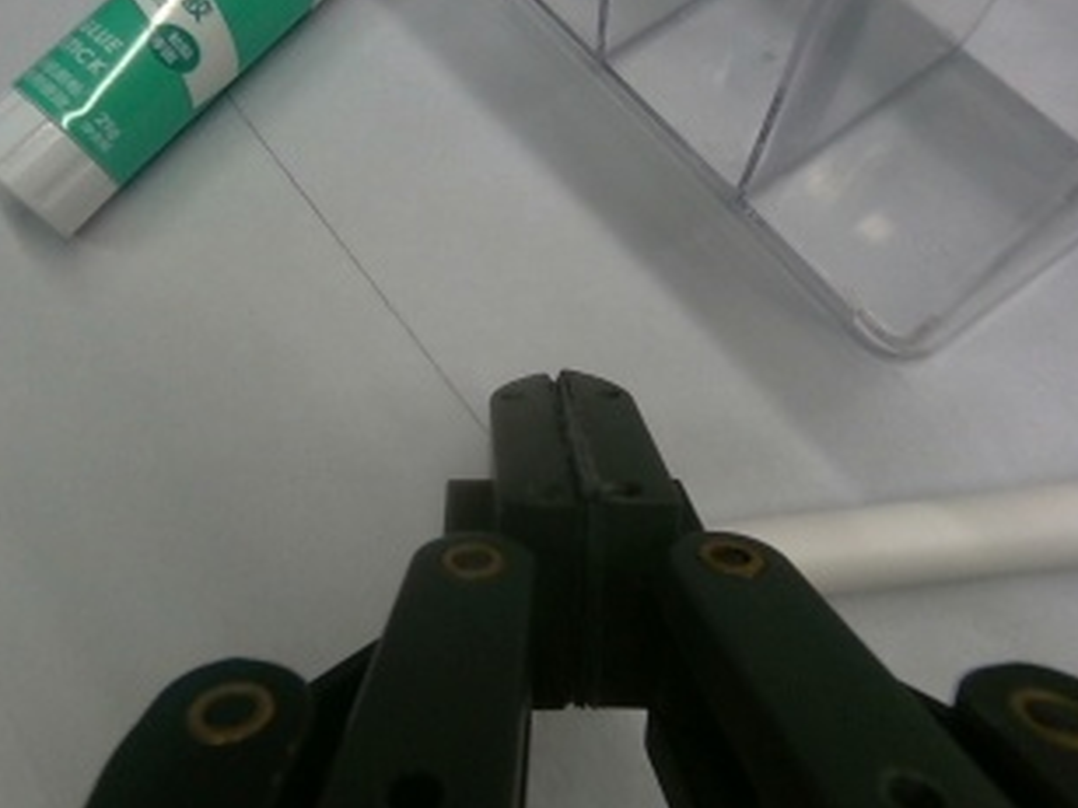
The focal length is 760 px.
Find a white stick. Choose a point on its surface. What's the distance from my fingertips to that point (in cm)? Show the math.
Where the fingertips would meet: at (544, 438), depth ~ 11.2 cm
White stick: at (1009, 522), depth ~ 11.3 cm
Forward = object depth - fingertip depth = 11.3 - 11.2 = 0.1 cm
Right of the fingertips ~ 7.0 cm
Down from the fingertips ~ 1.3 cm
Distance = sqrt(forward**2 + right**2 + down**2) = sqrt(0.1**2 + 7.0**2 + 1.3**2) = 7.1 cm
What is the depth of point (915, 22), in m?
0.154
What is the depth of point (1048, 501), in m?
0.114
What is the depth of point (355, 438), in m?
0.136
